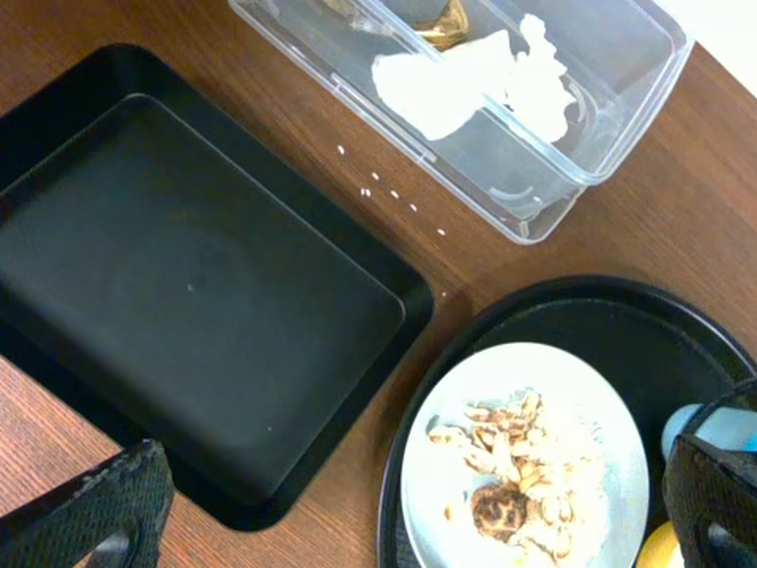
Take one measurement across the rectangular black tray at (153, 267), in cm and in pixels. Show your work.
Real span ≈ 19.5 cm
Edges: (61, 398), (256, 142)
Span in pixels = √((256 − 61)² + (398 − 142)²) = 322 px
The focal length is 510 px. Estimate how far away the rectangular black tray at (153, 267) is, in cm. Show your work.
Depth = focal length × real span ÷ span in pixels = 510 × 19.5 ÷ 322 = 30.9 cm
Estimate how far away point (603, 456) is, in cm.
37.7
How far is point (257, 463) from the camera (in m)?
0.320
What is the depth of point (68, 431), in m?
0.296
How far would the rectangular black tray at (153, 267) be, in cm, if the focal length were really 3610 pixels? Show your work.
Depth = focal length × real span ÷ span in pixels = 3610 × 19.5 ÷ 322 = 218.6 cm
